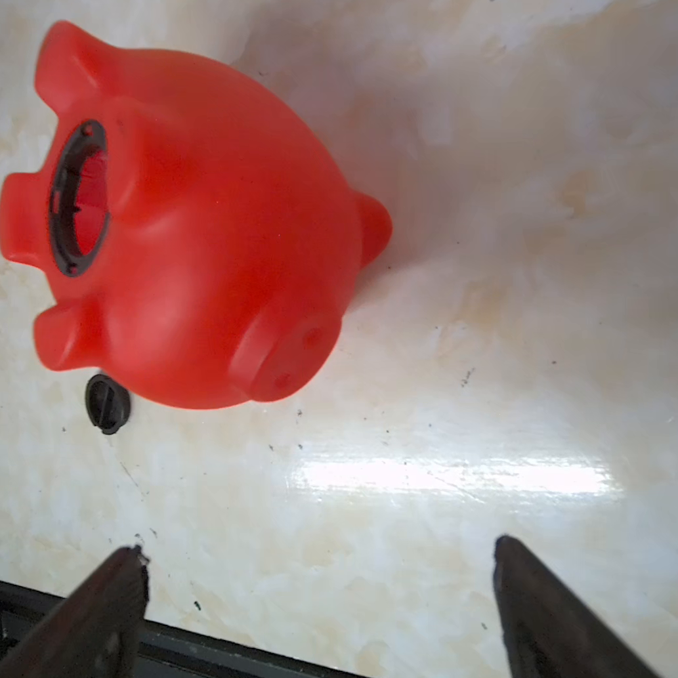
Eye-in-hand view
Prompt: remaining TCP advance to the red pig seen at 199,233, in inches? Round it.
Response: 2 inches.

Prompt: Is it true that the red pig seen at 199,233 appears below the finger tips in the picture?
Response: No.

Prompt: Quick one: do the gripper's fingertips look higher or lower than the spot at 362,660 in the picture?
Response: Higher.

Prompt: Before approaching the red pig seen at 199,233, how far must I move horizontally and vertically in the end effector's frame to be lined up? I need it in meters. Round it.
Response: Left: 0.03 meters, then up: 0.06 meters.

